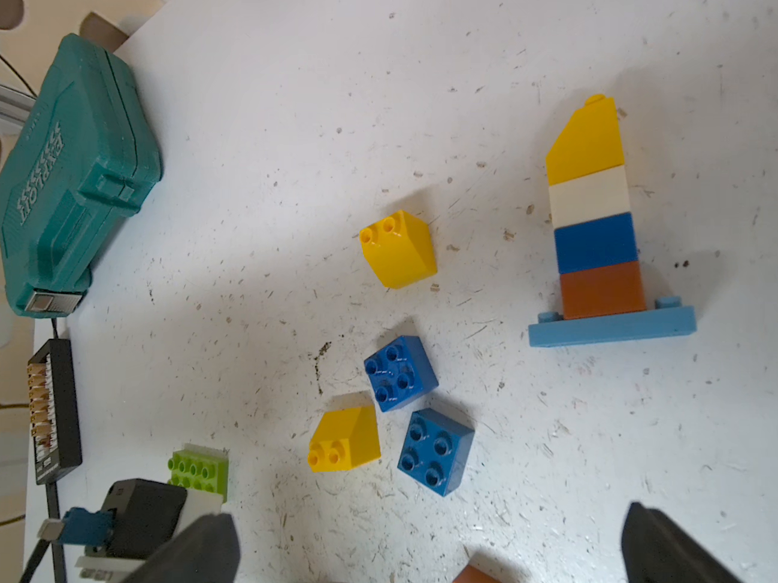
the lego at (436, 451) depth from viewpoint = 8.4 inches
